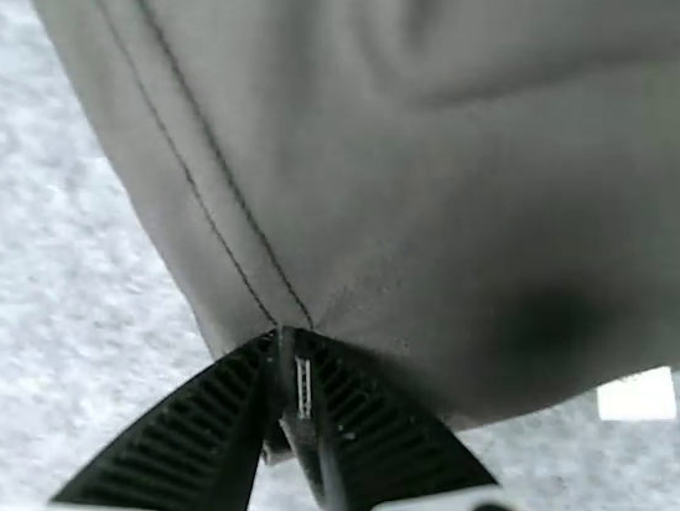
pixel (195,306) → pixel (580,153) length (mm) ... 82
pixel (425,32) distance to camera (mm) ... 100
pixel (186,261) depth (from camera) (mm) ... 114
